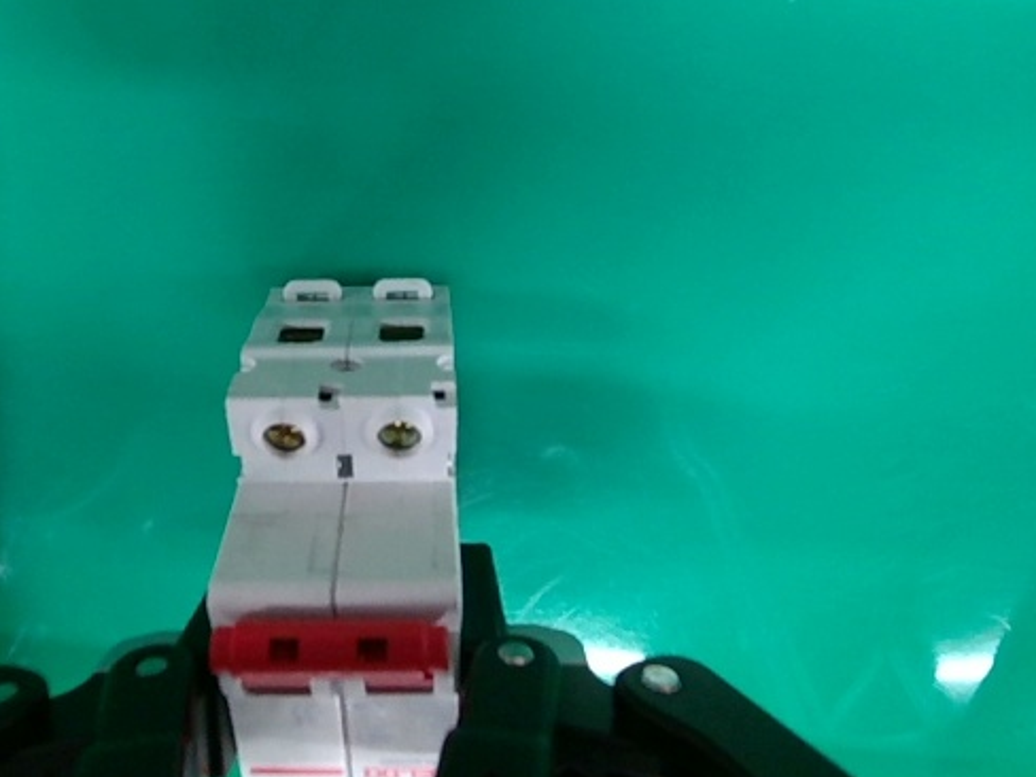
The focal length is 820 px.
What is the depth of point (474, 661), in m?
0.114
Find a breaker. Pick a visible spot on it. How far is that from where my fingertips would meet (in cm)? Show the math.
Where the fingertips would meet: pixel (356, 589), depth: about 16.4 cm
Breaker: pixel (336, 574), depth: about 11.7 cm
Forward = object depth - fingertip depth = 11.7 - 16.4 = -4.7 cm
Right of the fingertips: about 0.0 cm
Down from the fingertips: about -1.9 cm
Distance = sqrt(forward^2 + right^2 + down^2) = sqrt((-4.7)^2 + 0.0^2 + (-1.9)^2) = 5.1 cm
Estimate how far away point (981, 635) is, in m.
0.200
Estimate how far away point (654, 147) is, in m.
0.149
